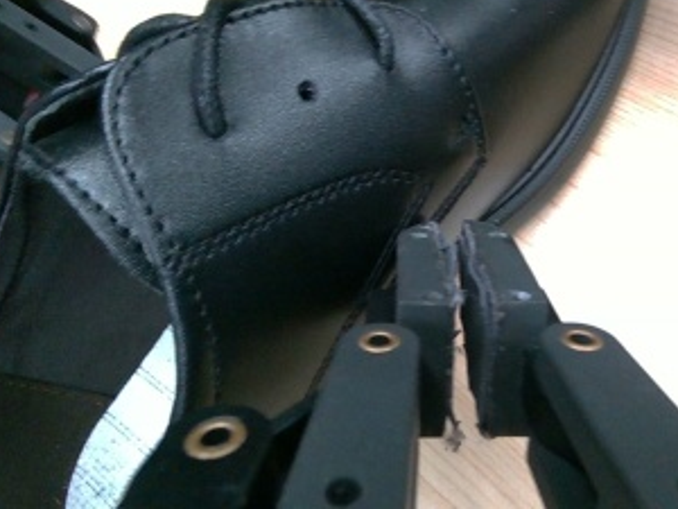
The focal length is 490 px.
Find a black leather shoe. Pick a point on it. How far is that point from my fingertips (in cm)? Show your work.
Where the fingertips would meet: pixel (449, 265), depth ≈ 11.2 cm
Black leather shoe: pixel (297, 123), depth ≈ 8.4 cm
Forward = object depth − fingertip depth = 8.4 − 11.2 = -2.8 cm
Right of the fingertips ≈ -2.8 cm
Down from the fingertips ≈ -2.6 cm
Straight-line distance = √(forward² + right² + down²) = √((-2.8)² + (-2.8)² + (-2.6)²) = 4.7 cm
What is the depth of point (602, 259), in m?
0.149
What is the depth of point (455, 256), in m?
0.099
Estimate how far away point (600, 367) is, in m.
0.065
